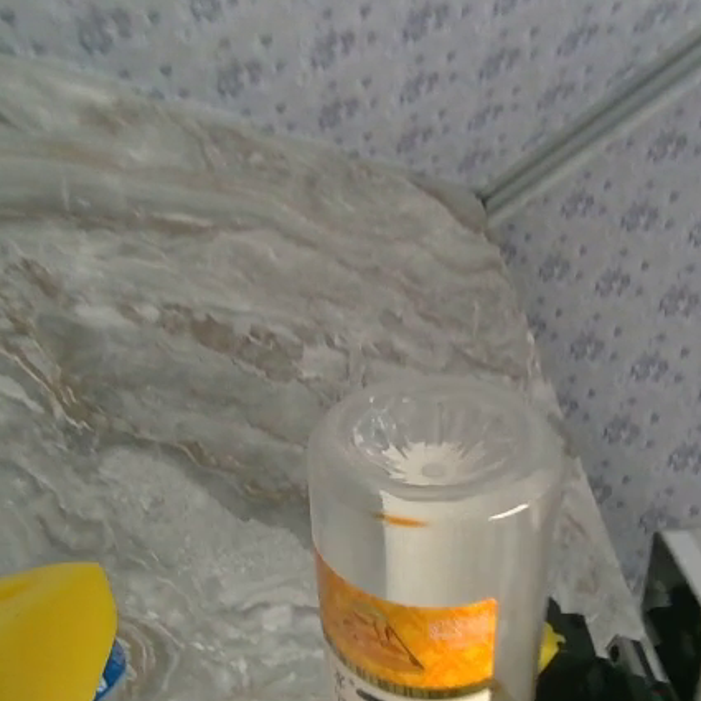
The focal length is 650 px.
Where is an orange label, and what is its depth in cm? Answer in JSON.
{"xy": [436, 649], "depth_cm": 13.7}
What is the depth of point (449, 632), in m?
0.14
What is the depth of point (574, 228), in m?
0.85
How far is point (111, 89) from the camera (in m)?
0.51
